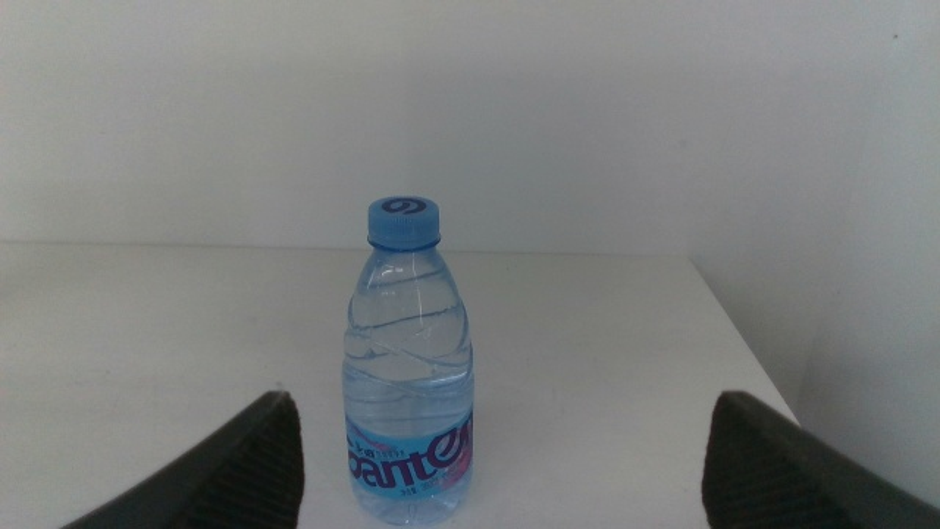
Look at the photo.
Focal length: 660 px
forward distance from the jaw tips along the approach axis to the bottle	17.8 centimeters.
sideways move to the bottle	Left: 3.6 centimeters.
